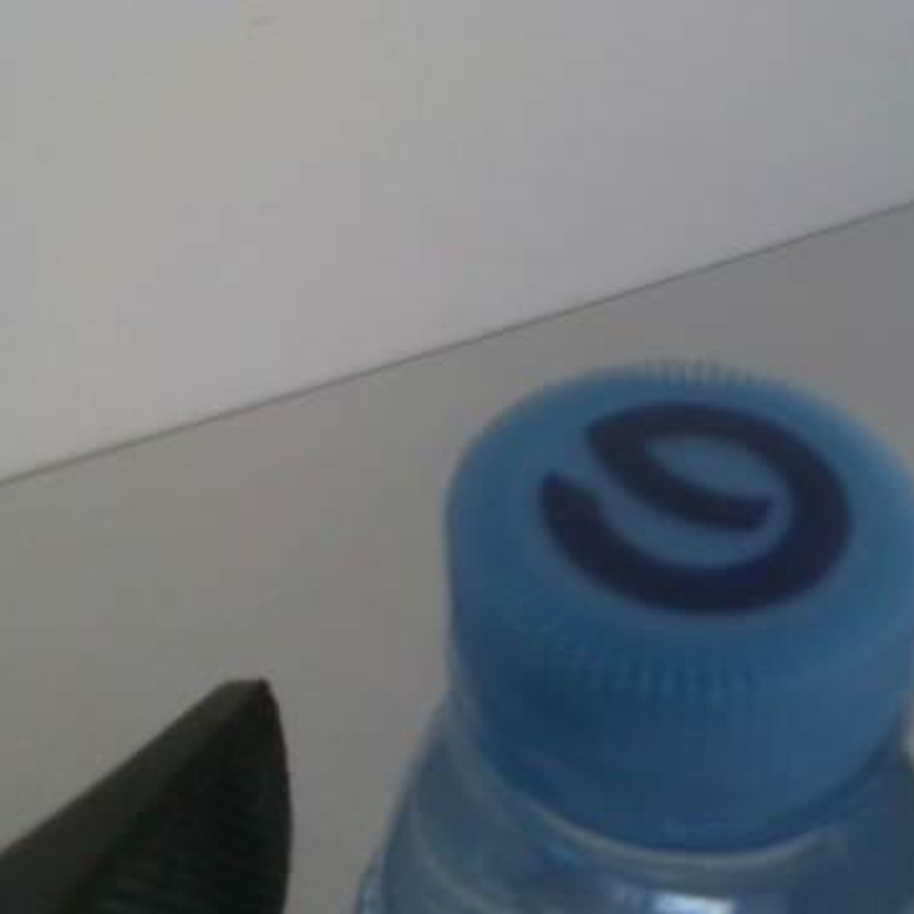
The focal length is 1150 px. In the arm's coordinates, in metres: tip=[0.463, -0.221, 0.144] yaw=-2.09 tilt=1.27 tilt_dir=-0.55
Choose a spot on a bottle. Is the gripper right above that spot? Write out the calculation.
Bottle: pixel (663, 773)
Where the gripper would land: below the picture
Gap right in the picture ≈ 0.016 m
Gap up in the picture ≈ 0.081 m
Picture right, in the arm's axes = (cos(yaw), sin(yaw)) = (cos(-2.09), sin(-2.09)) = (-0.496, -0.868)
Picture up, in the arm's axes = (-sin(yaw), cos(yaw)) = (0.868, -0.496)
Move = gap right × picture right + gap up × picture up = 0.016 × (-0.496, -0.868) + 0.081 × (0.868, -0.496) = (0.062, -0.054) m
Goal = tip + move = (0.463, -0.221) + (0.062, -0.054) = (0.525, -0.275) m
Distance to move = √(0.062² + (-0.054)²) = 0.082 m
Lined up (within 0.02 m)? 0.082 ≥ 0.02, so no
